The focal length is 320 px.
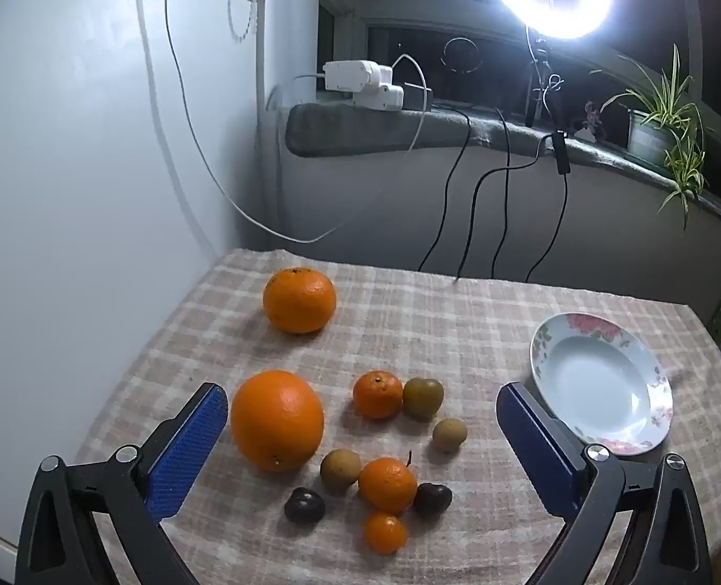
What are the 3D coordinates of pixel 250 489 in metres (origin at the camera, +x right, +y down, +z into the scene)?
(-0.075, 0.135, 0.181)

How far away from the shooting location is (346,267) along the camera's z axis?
41.7 centimetres

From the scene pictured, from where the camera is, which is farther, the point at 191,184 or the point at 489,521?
the point at 191,184

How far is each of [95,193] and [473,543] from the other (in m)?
0.390

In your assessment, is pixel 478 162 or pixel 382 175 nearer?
pixel 478 162

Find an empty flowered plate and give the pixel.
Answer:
(625,443)

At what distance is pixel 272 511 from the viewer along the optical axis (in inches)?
6.66

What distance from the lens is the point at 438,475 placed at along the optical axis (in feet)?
0.643

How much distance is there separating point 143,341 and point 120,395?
0.070m

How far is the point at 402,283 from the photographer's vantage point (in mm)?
388

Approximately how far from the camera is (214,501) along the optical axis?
0.168m

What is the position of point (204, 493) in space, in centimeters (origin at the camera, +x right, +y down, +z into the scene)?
(-10.9, 13.9, 17.2)

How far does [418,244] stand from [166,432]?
50.6 centimetres

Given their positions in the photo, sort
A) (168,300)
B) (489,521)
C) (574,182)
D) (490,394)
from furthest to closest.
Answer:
1. (574,182)
2. (168,300)
3. (490,394)
4. (489,521)

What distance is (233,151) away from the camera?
41.3cm

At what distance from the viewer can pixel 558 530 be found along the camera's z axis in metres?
0.146

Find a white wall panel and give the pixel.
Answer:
(55, 153)

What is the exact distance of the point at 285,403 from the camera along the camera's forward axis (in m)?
0.181

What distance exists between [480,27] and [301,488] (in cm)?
136.2
